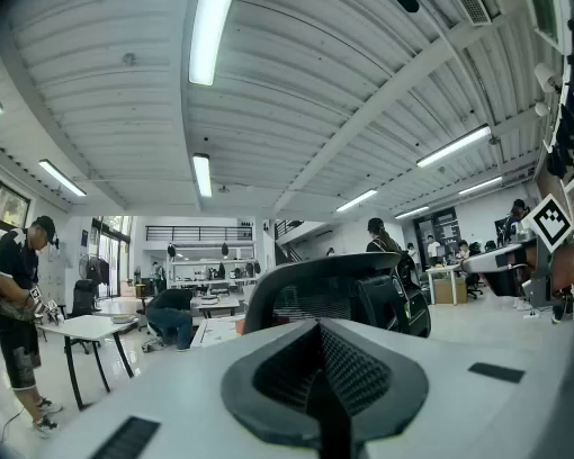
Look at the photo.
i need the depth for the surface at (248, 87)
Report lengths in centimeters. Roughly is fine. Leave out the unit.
139
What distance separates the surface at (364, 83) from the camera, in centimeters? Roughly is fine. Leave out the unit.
129
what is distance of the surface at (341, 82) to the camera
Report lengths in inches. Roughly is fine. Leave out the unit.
52
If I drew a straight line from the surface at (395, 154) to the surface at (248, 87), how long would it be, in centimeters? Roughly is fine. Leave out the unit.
243
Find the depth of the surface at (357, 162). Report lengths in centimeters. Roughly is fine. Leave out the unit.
265
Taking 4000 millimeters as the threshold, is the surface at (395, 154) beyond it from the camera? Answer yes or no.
no
